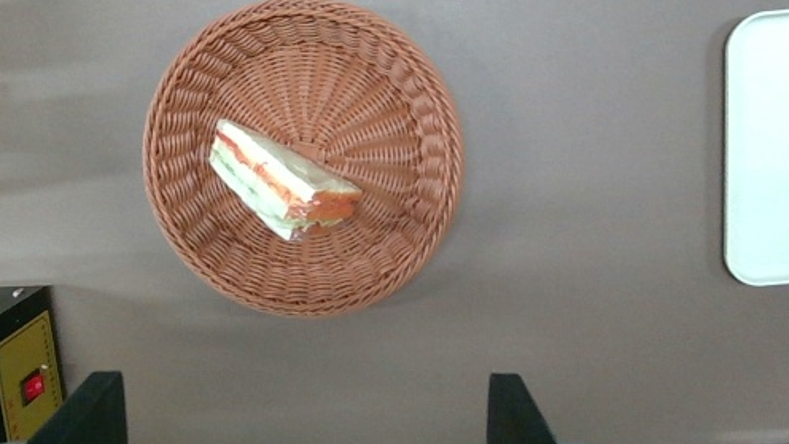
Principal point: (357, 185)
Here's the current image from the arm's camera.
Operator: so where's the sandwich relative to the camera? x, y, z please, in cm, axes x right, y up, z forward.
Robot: (-6.5, 0.1, 51.2)
